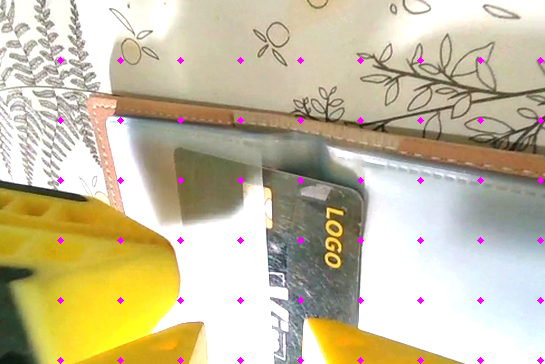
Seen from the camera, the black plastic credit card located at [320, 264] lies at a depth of 109 millimeters.
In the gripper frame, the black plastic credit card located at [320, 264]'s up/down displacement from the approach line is 5 millimeters up.
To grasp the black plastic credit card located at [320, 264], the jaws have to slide right.
